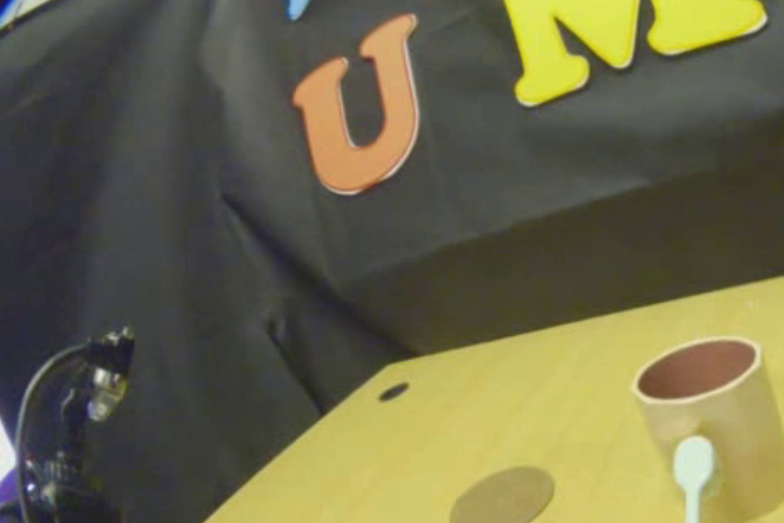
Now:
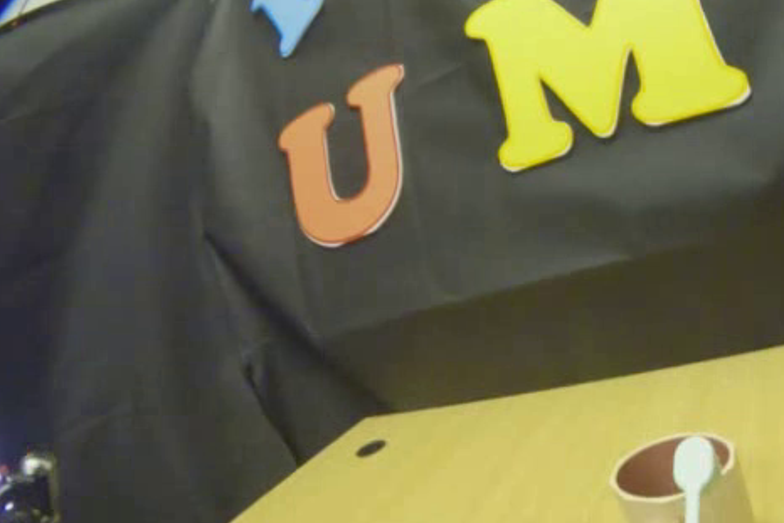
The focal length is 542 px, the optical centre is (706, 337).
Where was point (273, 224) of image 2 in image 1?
[290, 178]
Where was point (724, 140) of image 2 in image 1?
[743, 66]
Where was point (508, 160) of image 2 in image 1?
[525, 95]
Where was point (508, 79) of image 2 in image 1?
[522, 19]
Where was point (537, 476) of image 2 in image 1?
[561, 404]
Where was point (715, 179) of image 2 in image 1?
[736, 105]
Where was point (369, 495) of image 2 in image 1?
[390, 438]
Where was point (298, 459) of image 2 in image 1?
[321, 409]
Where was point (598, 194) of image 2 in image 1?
[617, 123]
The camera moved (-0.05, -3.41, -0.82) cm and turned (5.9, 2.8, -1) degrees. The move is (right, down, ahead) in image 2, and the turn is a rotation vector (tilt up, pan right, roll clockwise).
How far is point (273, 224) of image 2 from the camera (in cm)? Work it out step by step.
Match in image 1: (290, 178)
Lens distortion: too large to triangulate
Depth: about 72.5 cm
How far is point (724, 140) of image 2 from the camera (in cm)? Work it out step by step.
Match in image 1: (743, 66)
Lens distortion: too large to triangulate
Depth: about 62.0 cm
